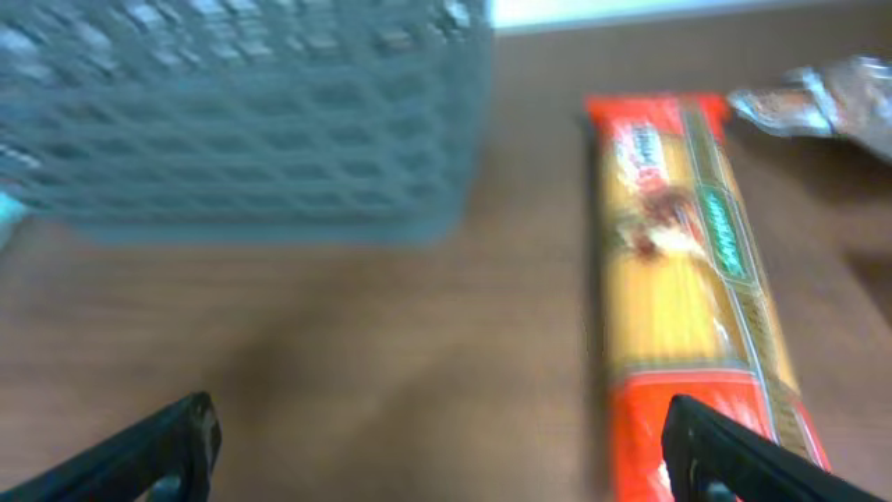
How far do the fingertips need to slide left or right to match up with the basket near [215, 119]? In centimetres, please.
Estimate: 11.9 centimeters to the left.

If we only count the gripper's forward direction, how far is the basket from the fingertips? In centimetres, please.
Approximately 16.9 centimeters.

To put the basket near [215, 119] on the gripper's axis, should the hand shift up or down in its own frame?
It's up.

